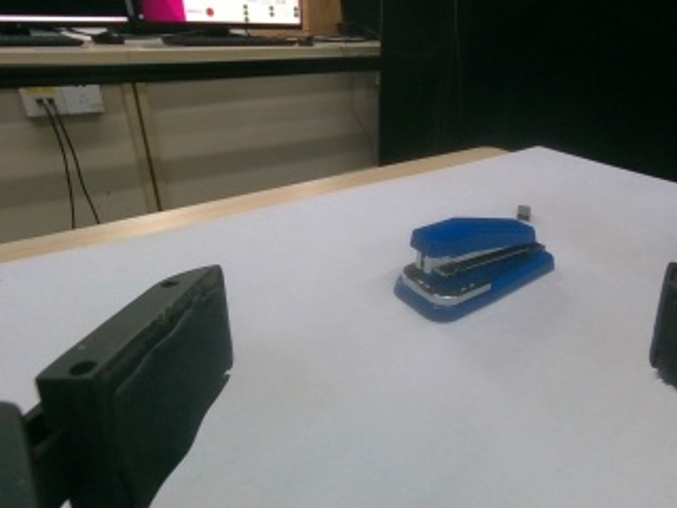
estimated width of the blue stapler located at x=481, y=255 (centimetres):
6.3
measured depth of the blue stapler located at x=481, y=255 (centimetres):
33.3
